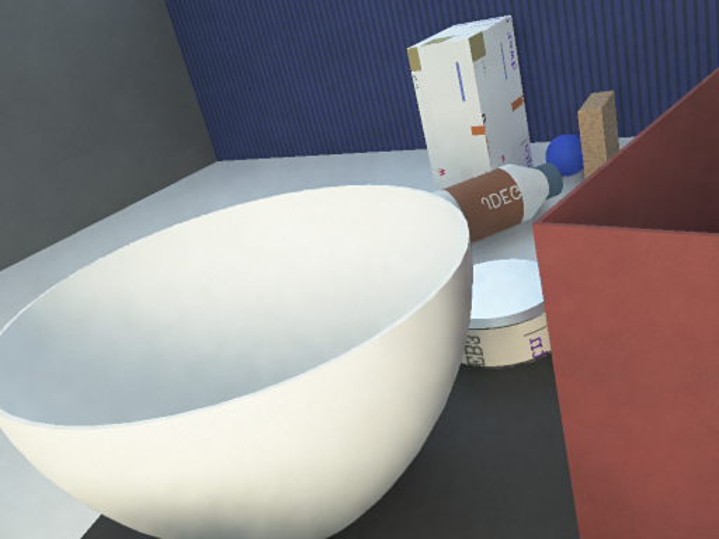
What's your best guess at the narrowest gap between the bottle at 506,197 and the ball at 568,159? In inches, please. Approx. 1.9 inches.
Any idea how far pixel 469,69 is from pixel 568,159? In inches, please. Approx. 5.4 inches.
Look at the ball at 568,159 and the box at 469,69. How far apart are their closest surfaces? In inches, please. Approx. 0.7 inches.
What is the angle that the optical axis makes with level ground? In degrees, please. Approx. 23°.
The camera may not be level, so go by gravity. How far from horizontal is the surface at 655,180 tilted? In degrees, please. Approx. 90°.
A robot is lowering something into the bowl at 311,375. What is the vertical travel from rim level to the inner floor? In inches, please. Approx. 4.6 inches.
